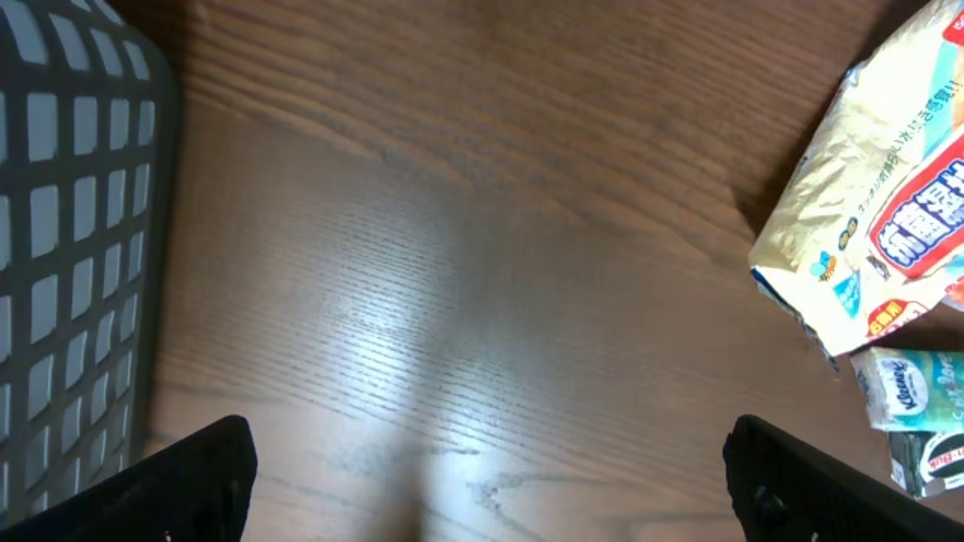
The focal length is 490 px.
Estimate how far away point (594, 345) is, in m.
0.335
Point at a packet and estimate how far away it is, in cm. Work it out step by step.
Position in the image: (909, 378)
Edges: (907, 351), (907, 429)
Span in pixels = 429 - 351 = 78 px
Physical span ≈ 5.1 cm
Distance from the camera = focal length · physical span / span in pixels = 490 · 5.1 / 78 = 32.0 cm
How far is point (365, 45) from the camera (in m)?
0.275
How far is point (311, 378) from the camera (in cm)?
33.6
